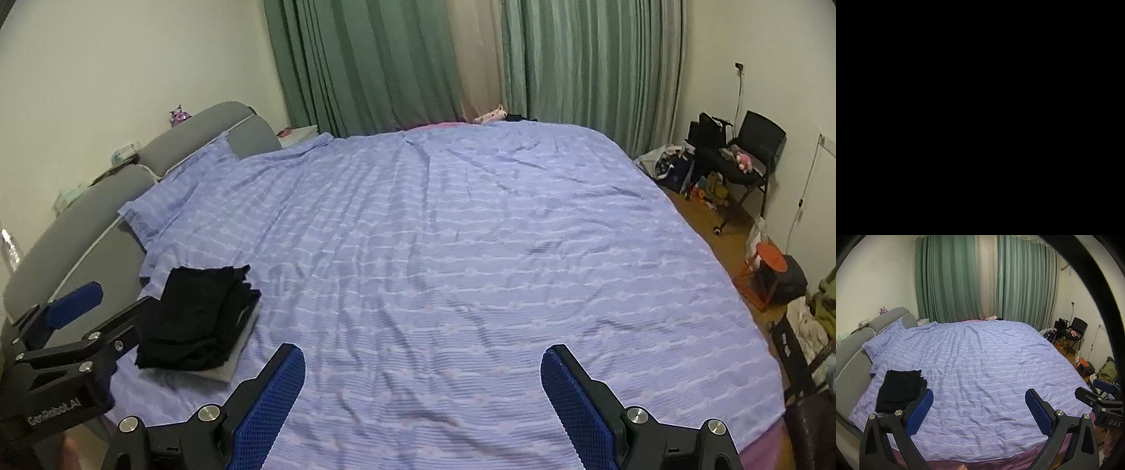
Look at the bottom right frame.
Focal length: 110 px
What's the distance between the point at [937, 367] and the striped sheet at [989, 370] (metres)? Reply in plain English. The distance separating the point at [937, 367] and the striped sheet at [989, 370] is roughly 0.379 metres.
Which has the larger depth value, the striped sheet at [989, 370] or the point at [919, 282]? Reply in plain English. Of the striped sheet at [989, 370] and the point at [919, 282], the one sitting further away is the point at [919, 282].
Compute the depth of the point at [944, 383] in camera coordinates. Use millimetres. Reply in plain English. In camera coordinates, the point at [944, 383] has a depth of 670 millimetres.
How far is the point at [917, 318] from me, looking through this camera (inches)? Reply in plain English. In camera coordinates, the point at [917, 318] has a depth of 88.1 inches.
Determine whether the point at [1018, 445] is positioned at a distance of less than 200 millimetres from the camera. No
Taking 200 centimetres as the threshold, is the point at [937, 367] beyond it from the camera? No
